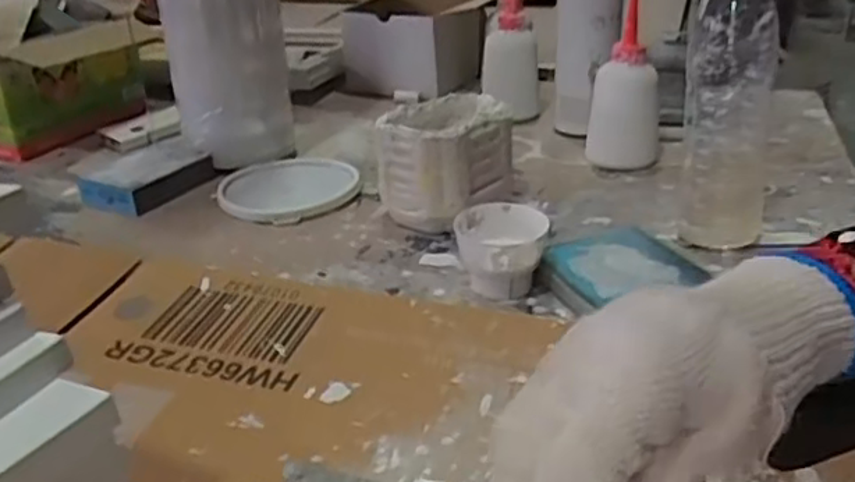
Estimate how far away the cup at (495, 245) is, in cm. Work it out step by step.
Edge pixels: (501, 201), (501, 300)
Actual size ≈ 6.8 cm
Apparent size = 300 − 201 = 99 px
Focal length ≈ 790 px
Depth = focal length × actual size ÷ apparent size = 790 × 6.8 ÷ 99 = 54.3 cm
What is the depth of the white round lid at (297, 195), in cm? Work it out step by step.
Edge pixels: (217, 202), (360, 180)
Actual size ≈ 13.0 cm
Apparent size = √((360 − 217)² + (202 − 180)²) = 145 px
Depth = focal length × actual size ÷ apparent size = 790 × 13.0 ÷ 145 = 70.8 cm
